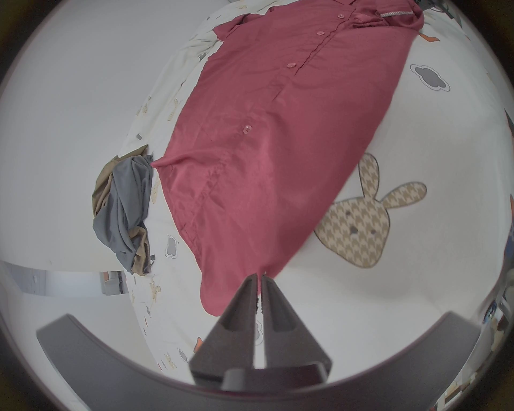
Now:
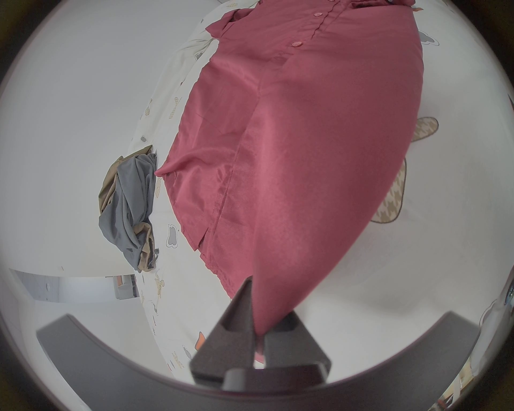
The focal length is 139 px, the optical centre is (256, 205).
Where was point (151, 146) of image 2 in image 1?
[147, 146]
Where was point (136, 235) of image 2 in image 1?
[131, 239]
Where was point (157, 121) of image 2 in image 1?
[155, 120]
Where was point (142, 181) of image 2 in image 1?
[138, 185]
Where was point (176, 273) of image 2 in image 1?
[175, 282]
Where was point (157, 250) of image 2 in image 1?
[153, 257]
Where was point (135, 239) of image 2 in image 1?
[130, 243]
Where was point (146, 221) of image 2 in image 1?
[141, 225]
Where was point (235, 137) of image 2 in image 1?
[242, 168]
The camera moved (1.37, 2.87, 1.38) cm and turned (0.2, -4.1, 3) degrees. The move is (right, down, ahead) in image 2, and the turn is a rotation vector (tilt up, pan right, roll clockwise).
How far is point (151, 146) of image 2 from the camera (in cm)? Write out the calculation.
Match in image 1: (147, 146)
Lens distortion: too large to triangulate
Depth ~ 47.5 cm
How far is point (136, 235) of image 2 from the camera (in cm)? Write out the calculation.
Match in image 1: (131, 239)
Lens distortion: too large to triangulate
Depth ~ 30.1 cm
